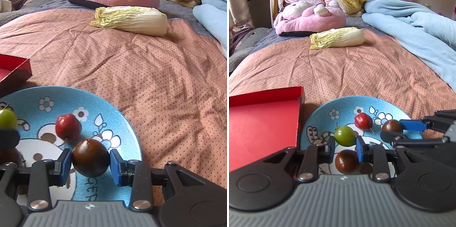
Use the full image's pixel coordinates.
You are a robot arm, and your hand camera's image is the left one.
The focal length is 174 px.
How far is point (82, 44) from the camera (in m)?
0.364
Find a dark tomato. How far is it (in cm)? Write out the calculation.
Position in the image: (90, 157)
Opposite edges: (91, 138), (91, 177)
Span in the image = 177 - 138 = 39 px
Actual span ≈ 3.3 cm
Distance from the camera = focal length * actual span / span in the image = 174 * 3.3 / 39 = 14.7 cm
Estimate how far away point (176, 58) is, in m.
0.315
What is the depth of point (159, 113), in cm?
23.2
